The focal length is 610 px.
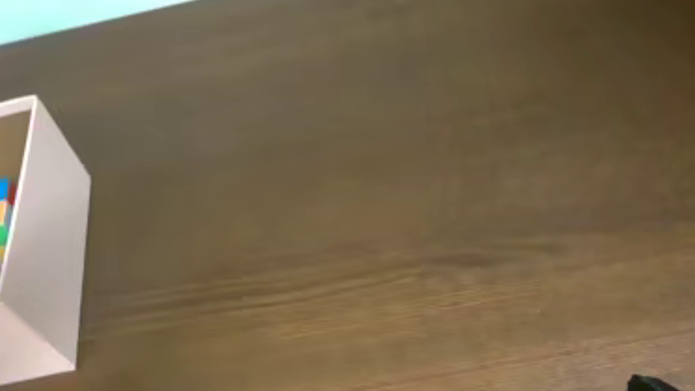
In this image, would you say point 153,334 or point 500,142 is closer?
point 153,334

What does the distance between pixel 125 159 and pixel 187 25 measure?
201 mm

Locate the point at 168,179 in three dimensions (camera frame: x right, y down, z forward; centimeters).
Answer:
(-15.8, -1.4, 52.2)

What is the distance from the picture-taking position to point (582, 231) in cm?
44.9

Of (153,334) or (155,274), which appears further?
(155,274)

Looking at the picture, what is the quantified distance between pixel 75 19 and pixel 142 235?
1.142 ft

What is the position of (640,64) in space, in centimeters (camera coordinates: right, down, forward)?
(25.6, -11.6, 55.4)

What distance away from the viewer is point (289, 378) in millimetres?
398

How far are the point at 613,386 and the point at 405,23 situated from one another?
1.296 ft

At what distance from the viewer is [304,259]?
0.46 m

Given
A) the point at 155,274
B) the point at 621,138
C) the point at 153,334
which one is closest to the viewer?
the point at 153,334

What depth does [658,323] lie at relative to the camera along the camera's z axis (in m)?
0.40

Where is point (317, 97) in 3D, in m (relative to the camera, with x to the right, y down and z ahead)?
(-0.029, -0.091, 0.567)

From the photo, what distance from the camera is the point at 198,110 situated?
57.3 centimetres

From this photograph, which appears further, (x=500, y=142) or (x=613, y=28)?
(x=613, y=28)

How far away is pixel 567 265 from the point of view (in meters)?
0.43

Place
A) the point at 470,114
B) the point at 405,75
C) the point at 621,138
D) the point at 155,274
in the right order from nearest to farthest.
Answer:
the point at 155,274 → the point at 621,138 → the point at 470,114 → the point at 405,75

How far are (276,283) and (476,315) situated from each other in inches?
5.62

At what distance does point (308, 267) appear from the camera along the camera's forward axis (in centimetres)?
45.2

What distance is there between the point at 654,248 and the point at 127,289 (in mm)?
384

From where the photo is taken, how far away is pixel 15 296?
35.3 centimetres

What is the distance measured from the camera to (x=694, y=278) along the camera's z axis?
41.9cm

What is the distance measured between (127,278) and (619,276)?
1.173 feet
